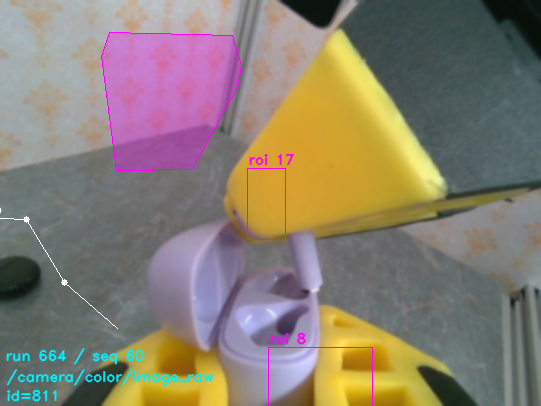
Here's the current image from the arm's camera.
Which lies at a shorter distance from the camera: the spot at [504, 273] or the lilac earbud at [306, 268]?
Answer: lilac earbud at [306, 268]
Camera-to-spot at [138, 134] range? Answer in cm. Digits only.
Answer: 66.5
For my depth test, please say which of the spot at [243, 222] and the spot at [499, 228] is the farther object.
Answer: spot at [499, 228]
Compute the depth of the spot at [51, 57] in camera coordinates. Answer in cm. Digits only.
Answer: 47.1
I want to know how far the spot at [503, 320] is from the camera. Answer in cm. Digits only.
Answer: 51.4
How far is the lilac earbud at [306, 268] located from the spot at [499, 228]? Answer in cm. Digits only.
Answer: 67.2
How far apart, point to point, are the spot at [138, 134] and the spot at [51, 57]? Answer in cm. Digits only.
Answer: 21.2
